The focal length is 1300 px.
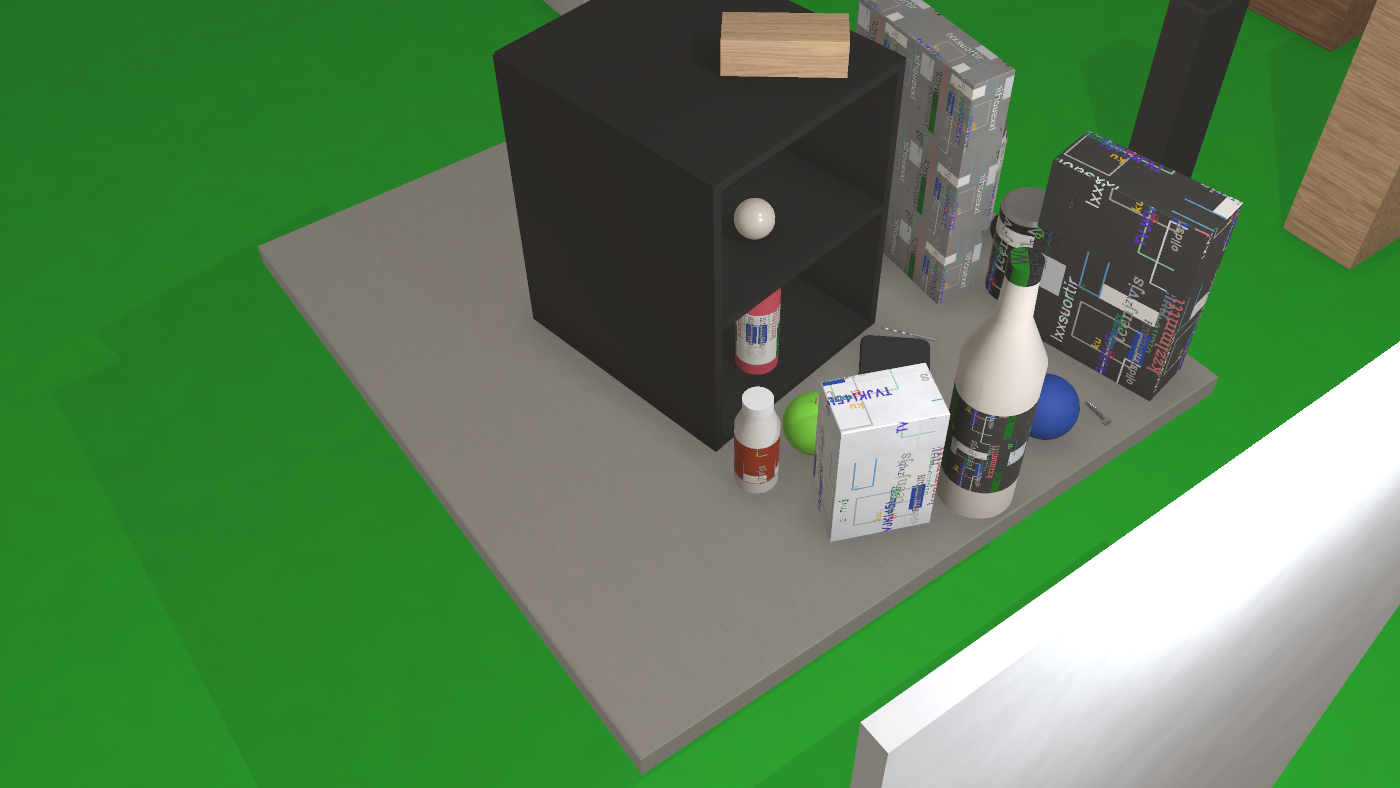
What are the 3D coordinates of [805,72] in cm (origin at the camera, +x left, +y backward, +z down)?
(-9.4, -116.1, -28.7)

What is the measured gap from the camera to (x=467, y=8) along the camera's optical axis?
3.161 metres

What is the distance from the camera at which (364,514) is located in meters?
2.133

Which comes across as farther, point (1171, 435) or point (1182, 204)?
point (1171, 435)

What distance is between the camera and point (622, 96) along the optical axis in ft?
3.770

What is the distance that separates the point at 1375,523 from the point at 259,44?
2.759m

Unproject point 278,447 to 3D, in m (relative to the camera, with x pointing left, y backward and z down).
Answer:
(0.725, -2.233, 0.092)

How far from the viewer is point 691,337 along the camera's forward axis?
122.1cm

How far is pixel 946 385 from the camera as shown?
4.496 feet

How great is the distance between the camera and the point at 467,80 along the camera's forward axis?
295.7 cm

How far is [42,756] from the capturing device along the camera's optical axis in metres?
1.853

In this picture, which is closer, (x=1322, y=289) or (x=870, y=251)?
(x=870, y=251)

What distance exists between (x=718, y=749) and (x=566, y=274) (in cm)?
82.6

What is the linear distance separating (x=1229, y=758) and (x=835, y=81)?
2.484ft

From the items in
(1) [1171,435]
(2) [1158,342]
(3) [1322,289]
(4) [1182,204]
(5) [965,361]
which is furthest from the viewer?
(3) [1322,289]

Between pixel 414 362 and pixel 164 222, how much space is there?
1.493 metres

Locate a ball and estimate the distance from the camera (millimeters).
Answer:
(1055, 409), 1270 millimeters

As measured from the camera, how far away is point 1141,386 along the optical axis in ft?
4.416
